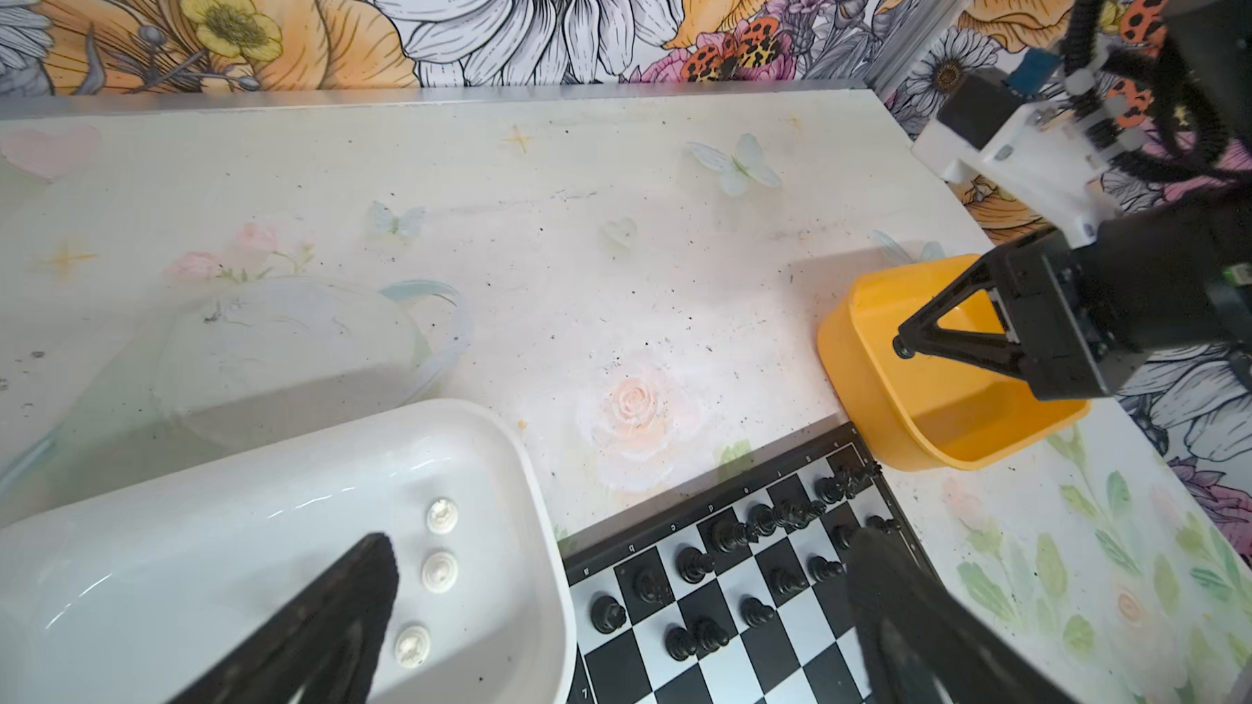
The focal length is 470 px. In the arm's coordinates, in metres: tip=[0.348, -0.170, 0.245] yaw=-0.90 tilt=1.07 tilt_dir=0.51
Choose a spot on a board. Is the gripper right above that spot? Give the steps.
Board: pixel (785, 675)
Spot straight below the gripper: (518, 605)
Error right in the picture ≈ 0.168 m
Error up in the picture ≈ -0.036 m
Picture right, in the arm's axes = (cos(yaw), sin(yaw)) = (cos(-0.90), sin(-0.90)) = (0.622, -0.783)
Picture up, in the arm's axes = (-sin(yaw), cos(yaw)) = (0.783, 0.622)
Move = error right × picture right + error up × picture up = 0.168 × (0.622, -0.783) + (-0.036) × (0.783, 0.622) = (0.076, -0.154) m
New position = tip + move = (0.348, -0.170) + (0.076, -0.154) = (0.424, -0.324) m
Distance to move = √(0.076² + (-0.154)²) = 0.172 m
Lined up (within 0.02 m)? 0.172 ≥ 0.02, so no
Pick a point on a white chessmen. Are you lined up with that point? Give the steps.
White chessmen: pixel (441, 565)
Spot straight below the gripper: (518, 605)
Error right in the picture ≈ -0.047 m
Error up in the picture ≈ 0.018 m
Picture right, in the arm's axes = (cos(yaw), sin(yaw)) = (cos(-0.90), sin(-0.90)) = (0.622, -0.783)
Picture up, in the arm's axes = (-sin(yaw), cos(yaw)) = (0.783, 0.622)
Move = error right × picture right + error up × picture up = -0.047 × (0.622, -0.783) + 0.018 × (0.783, 0.622) = (-0.015, 0.048) m
New position = tip + move = (0.348, -0.170) + (-0.015, 0.048) = (0.333, -0.122) m
Distance to move = √((-0.015)² + 0.048²) = 0.050 m
Lined up (within 0.02 m)? 0.050 ≥ 0.02, so no
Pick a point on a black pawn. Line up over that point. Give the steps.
Black pawn: pixel (606, 612)
Spot straight below the gripper: (518, 605)
Error right in the picture ≈ 0.049 m
Error up in the picture ≈ -0.004 m
Picture right, in the arm's axes = (cos(yaw), sin(yaw)) = (cos(-0.90), sin(-0.90)) = (0.622, -0.783)
Picture up, in the arm's axes = (-sin(yaw), cos(yaw)) = (0.783, 0.622)
Move = error right × picture right + error up × picture up = 0.049 × (0.622, -0.783) + (-0.004) × (0.783, 0.622) = (0.027, -0.041) m
New position = tip + move = (0.348, -0.170) + (0.027, -0.041) = (0.375, -0.211) m
Distance to move = √(0.027² + (-0.041)²) = 0.049 m
Lined up before the move (within 0.02 m)? 0.049 ≥ 0.02, so no
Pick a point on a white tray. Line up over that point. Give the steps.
White tray: pixel (128, 583)
Spot straight below the gripper: (518, 605)
Error right in the picture ≈ -0.195 m
Error up in the picture ≈ 0.010 m
Picture right, in the arm's axes = (cos(yaw), sin(yaw)) = (cos(-0.90), sin(-0.90)) = (0.622, -0.783)
Picture up, in the arm's axes = (-sin(yaw), cos(yaw)) = (0.783, 0.622)
Move = error right × picture right + error up × picture up = -0.195 × (0.622, -0.783) + 0.010 × (0.783, 0.622) = (-0.113, 0.159) m
New position = tip + move = (0.348, -0.170) + (-0.113, 0.159) = (0.235, -0.011) m
Distance to move = √((-0.113)² + 0.159²) = 0.195 m
Lined up before the move (within 0.02 m)? 0.195 ≥ 0.02, so no
